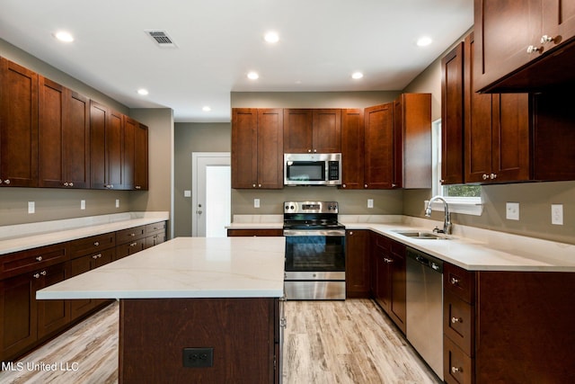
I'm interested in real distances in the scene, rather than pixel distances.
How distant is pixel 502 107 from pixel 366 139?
2.15m

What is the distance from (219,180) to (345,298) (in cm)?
354

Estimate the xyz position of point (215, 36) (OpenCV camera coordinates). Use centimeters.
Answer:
(-66, -143, 273)

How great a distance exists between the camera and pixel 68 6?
7.49ft

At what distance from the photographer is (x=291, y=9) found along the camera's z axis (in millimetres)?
2324

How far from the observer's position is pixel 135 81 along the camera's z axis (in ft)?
12.4

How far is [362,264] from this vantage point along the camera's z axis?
3.63 m

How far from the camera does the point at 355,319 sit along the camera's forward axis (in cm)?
306

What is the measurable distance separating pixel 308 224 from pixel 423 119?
189 cm

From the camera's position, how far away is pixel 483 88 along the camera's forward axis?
59.4 inches

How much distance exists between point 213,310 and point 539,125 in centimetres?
188

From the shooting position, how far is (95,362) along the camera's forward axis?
2.27m

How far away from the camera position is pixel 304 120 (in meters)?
3.96

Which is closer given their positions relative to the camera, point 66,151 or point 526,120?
point 526,120

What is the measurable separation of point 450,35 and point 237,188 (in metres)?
2.85

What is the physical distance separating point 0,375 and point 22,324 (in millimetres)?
336

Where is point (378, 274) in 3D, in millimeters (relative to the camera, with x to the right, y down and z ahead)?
(1018, 923, 3318)

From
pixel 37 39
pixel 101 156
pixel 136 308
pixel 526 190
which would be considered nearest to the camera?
pixel 136 308

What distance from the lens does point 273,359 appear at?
1212 millimetres

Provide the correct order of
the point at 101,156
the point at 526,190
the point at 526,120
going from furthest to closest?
the point at 101,156, the point at 526,190, the point at 526,120

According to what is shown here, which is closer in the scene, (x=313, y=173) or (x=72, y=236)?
(x=72, y=236)

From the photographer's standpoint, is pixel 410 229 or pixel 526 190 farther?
pixel 410 229

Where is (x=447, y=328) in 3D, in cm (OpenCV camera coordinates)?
(100, 85, 185)
